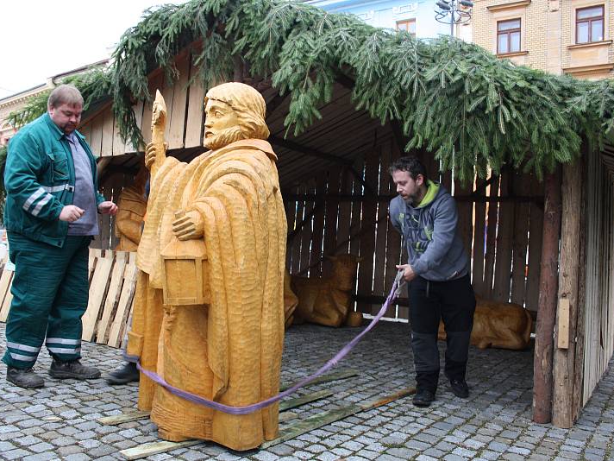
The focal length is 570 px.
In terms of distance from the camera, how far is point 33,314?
13.1 feet

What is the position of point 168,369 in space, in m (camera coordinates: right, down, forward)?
(-0.77, 0.77, 3.13)

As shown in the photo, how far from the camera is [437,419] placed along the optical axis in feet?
12.9

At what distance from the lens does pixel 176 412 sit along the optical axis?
3.10 metres

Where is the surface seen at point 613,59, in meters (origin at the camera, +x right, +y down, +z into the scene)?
(10.20, -5.70, 19.05)

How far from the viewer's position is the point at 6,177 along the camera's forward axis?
388 centimetres

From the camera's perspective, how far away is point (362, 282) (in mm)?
8753

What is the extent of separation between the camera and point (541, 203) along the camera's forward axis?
7.51 metres

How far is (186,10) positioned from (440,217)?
2.81 metres

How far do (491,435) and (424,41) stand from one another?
2708 mm

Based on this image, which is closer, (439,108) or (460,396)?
(439,108)

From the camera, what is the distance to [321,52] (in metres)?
4.15

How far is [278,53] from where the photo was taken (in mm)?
4481

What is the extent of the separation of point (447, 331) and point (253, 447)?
6.81 ft

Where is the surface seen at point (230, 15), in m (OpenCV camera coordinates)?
(-0.64, -1.81, 4.76)

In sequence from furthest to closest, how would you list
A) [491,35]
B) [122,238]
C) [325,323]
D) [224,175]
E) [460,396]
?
[491,35]
[325,323]
[122,238]
[460,396]
[224,175]

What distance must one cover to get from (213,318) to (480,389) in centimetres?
287

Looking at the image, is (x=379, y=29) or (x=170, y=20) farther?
(x=170, y=20)

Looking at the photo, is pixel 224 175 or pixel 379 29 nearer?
pixel 224 175

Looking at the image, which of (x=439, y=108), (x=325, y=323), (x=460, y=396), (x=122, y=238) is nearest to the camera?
(x=439, y=108)

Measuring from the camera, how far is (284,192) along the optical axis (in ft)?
30.2

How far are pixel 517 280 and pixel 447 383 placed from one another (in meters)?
3.20

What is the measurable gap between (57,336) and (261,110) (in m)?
2.40
